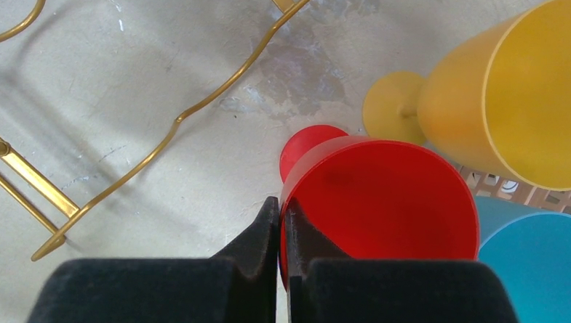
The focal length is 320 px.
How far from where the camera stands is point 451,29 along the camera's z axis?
11.61 inches

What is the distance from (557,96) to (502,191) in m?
0.09

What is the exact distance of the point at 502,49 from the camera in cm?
18.6

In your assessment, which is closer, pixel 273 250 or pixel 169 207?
pixel 273 250

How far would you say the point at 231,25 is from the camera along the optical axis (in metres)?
0.28

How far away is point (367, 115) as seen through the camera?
0.30m

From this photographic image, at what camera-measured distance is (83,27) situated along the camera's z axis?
27.1cm

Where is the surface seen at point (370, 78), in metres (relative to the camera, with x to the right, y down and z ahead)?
(0.079, -0.077, 0.294)

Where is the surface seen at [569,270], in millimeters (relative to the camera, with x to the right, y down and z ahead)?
(148, 57, 161)

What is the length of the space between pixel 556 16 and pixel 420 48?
0.15 metres

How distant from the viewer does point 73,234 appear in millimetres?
290

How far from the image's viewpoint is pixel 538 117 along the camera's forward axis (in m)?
0.19

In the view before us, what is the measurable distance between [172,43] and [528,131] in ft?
0.91

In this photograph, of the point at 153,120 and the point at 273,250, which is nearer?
the point at 273,250

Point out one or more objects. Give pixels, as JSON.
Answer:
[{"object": "red wine glass", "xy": [385, 200]}, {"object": "blue glass", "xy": [538, 274]}, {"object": "yellow glass", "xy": [509, 99]}]

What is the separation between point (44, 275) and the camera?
29.2 centimetres

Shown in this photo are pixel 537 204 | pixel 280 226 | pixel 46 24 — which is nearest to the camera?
pixel 280 226

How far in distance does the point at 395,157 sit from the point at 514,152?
10.3 cm
